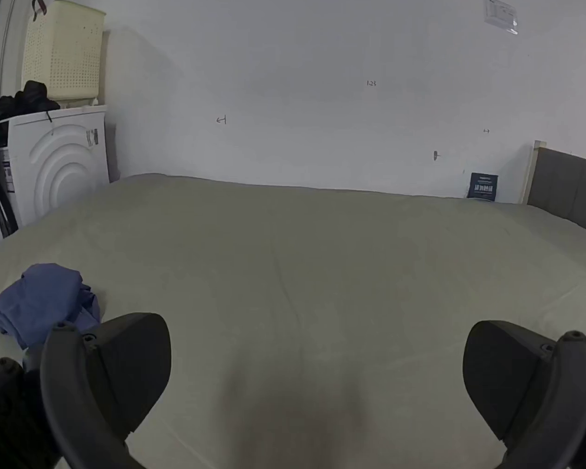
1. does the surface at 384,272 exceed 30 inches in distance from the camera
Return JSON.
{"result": false}
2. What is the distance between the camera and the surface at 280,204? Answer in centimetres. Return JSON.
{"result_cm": 86.9}
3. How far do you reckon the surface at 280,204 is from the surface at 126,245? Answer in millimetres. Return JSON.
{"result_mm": 493}
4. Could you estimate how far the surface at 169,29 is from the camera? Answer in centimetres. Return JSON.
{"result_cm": 89.4}
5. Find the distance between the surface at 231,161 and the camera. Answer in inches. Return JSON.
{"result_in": 45.2}
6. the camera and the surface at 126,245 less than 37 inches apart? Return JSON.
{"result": true}
